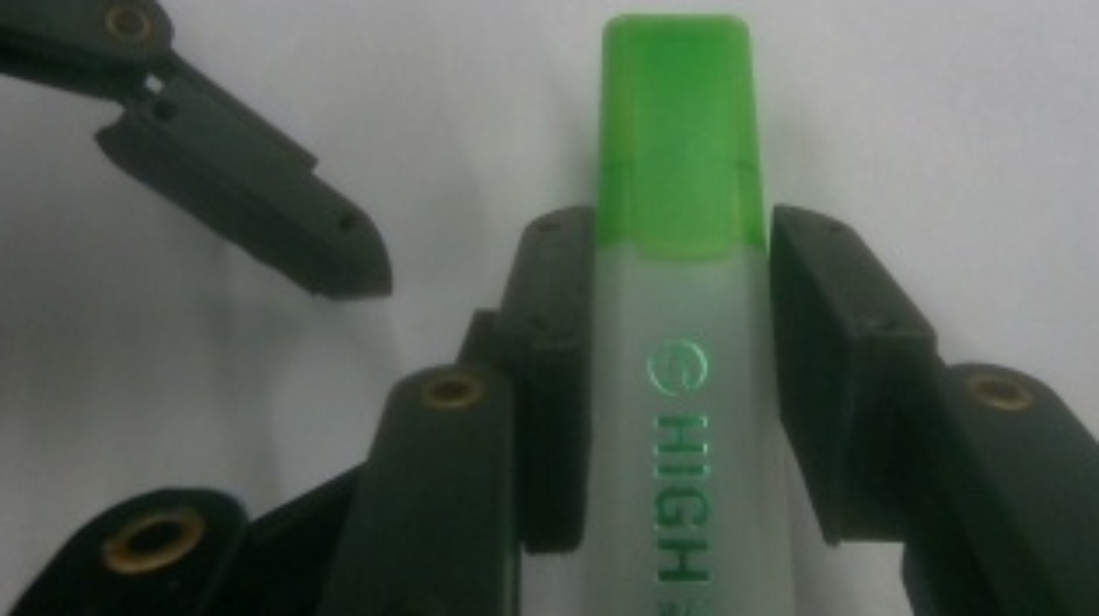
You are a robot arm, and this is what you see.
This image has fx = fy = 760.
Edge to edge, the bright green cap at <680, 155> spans 2 centimetres.
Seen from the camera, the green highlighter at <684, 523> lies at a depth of 7 centimetres.
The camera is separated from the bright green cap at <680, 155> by 9 centimetres.
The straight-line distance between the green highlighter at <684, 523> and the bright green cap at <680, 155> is 4 centimetres.
